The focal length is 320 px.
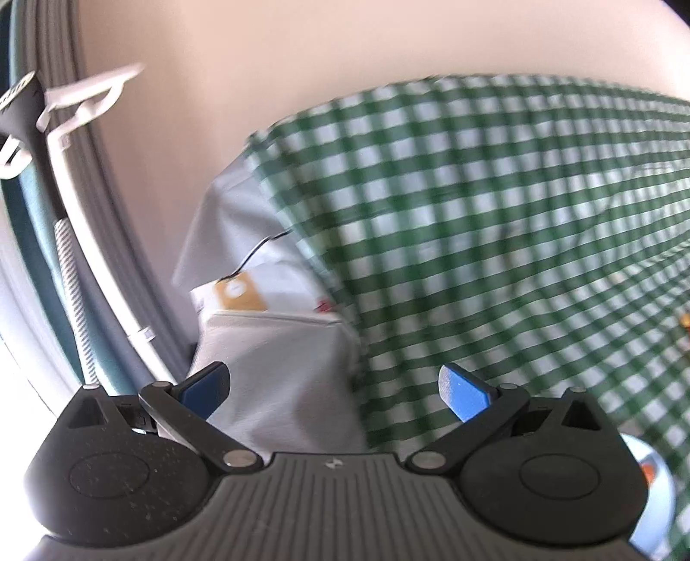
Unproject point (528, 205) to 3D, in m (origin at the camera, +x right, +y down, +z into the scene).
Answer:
(0.342, -0.147, 0.484)

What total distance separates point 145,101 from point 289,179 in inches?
18.12

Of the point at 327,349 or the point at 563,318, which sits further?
the point at 563,318

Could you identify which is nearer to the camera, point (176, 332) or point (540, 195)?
point (540, 195)

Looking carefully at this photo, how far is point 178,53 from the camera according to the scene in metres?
0.508

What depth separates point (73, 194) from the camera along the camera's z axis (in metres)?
0.381

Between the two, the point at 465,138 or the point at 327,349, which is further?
the point at 465,138

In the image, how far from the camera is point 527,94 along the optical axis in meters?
0.437

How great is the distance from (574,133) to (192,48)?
822mm

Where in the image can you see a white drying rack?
(89, 88)

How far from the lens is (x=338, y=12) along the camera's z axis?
1.605 ft

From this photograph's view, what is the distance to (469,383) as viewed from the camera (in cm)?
10.9

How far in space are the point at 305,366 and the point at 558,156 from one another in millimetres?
574

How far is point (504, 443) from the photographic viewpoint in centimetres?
6.0

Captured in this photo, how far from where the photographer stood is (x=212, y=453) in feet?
0.200

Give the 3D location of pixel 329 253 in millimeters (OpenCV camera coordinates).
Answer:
(-11, -52, 491)

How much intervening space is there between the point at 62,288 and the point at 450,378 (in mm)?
621

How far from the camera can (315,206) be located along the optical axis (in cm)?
49.1
